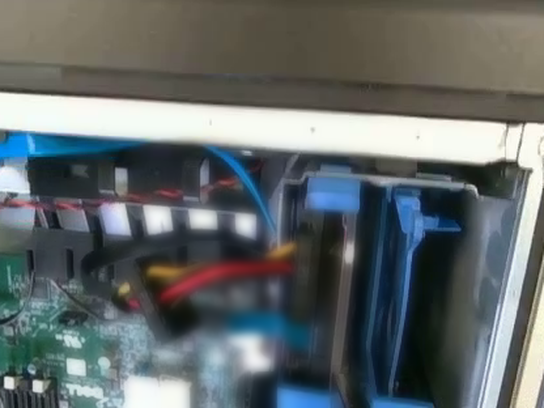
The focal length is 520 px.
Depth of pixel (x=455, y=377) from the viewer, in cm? Roughly 19.3 cm
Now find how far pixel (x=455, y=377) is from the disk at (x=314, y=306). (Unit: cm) Roughly 6.7 cm
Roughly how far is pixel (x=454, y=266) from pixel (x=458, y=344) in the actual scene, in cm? Roughly 3.1 cm
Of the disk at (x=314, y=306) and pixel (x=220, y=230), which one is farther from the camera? Pixel (x=220, y=230)
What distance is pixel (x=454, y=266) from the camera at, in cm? Roughly 20.5 cm
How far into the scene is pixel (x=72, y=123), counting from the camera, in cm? Roughly 15.1 cm
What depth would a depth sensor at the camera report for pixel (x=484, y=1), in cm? Roughly 13.4 cm
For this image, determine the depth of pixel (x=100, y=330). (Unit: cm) Roughly 33.6 cm
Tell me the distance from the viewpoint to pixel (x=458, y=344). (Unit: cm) Roughly 19.7 cm
